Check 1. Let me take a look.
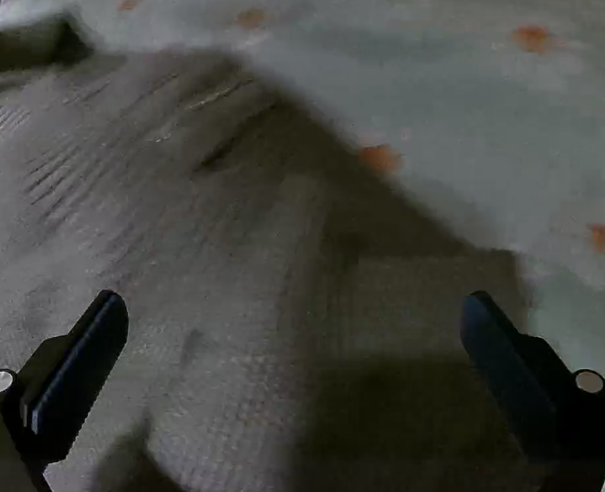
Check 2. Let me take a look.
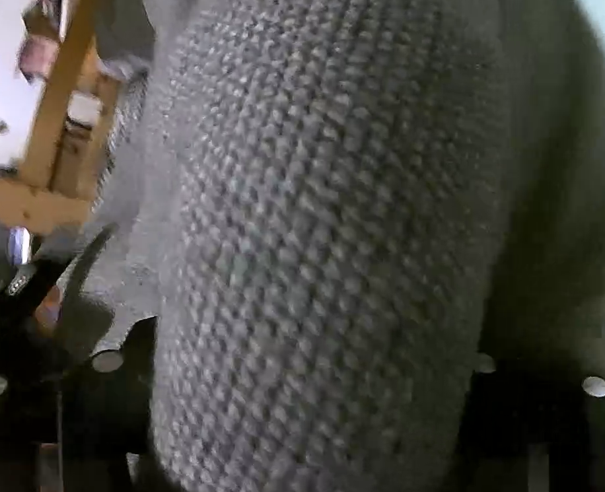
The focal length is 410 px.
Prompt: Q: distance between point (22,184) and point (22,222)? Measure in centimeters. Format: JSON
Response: {"value_cm": 8.2}

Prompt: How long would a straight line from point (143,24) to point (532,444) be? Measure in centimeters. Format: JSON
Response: {"value_cm": 68.9}

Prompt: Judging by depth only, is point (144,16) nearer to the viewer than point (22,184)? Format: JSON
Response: {"value": true}

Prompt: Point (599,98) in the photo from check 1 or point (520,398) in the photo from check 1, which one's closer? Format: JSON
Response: {"value": "point (520,398) in the photo from check 1"}

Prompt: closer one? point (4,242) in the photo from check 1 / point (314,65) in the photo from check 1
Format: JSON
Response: {"value": "point (4,242) in the photo from check 1"}

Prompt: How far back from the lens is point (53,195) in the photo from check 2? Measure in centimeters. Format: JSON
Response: {"value_cm": 74.7}

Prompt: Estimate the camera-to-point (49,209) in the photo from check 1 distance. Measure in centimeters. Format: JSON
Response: {"value_cm": 18.8}

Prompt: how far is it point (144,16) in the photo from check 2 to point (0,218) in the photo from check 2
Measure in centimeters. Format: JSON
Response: {"value_cm": 52.6}

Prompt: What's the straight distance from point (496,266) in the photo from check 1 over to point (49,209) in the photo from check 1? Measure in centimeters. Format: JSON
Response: {"value_cm": 24.6}

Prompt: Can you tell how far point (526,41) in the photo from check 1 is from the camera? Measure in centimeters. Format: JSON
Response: {"value_cm": 20.3}

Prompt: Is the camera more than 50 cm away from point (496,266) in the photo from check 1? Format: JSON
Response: {"value": false}

